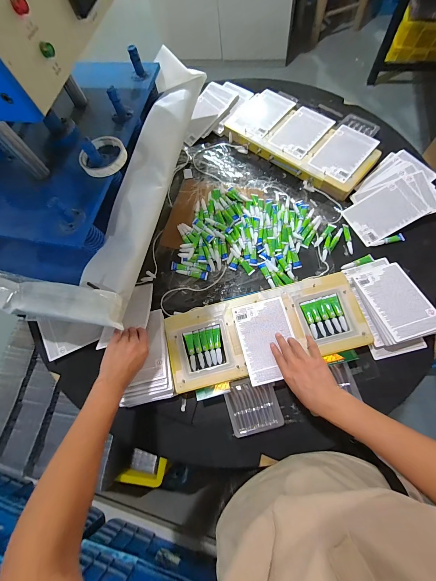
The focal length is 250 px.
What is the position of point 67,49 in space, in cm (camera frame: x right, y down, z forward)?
(-18.1, -29.0, 30.1)

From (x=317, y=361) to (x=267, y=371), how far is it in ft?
0.343

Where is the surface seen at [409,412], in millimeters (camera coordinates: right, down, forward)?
(923, 588, 1207)

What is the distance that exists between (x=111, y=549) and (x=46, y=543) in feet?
1.357

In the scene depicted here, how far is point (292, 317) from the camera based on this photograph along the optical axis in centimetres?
55.1

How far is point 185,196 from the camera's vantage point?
726 millimetres

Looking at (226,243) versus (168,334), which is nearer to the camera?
(168,334)

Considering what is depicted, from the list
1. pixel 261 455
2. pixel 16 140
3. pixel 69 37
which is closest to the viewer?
pixel 69 37

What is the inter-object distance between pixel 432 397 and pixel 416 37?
2.366 m

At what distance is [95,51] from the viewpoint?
5.920ft

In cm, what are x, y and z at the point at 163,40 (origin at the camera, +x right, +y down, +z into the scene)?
(-42.2, -194.9, 194.6)

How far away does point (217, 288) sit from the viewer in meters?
0.627

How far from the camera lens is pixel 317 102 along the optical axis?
80.1 cm

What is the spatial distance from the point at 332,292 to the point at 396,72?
2.497 metres

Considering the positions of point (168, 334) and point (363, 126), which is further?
point (363, 126)

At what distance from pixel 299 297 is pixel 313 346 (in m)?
0.127

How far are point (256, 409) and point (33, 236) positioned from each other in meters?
0.544

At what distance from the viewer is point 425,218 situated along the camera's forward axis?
643mm

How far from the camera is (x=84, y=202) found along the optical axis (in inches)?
18.08

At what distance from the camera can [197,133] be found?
790mm

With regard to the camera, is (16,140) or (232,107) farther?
(232,107)

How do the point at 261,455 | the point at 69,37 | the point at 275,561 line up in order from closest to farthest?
the point at 275,561
the point at 69,37
the point at 261,455

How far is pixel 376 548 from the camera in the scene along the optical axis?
222 mm
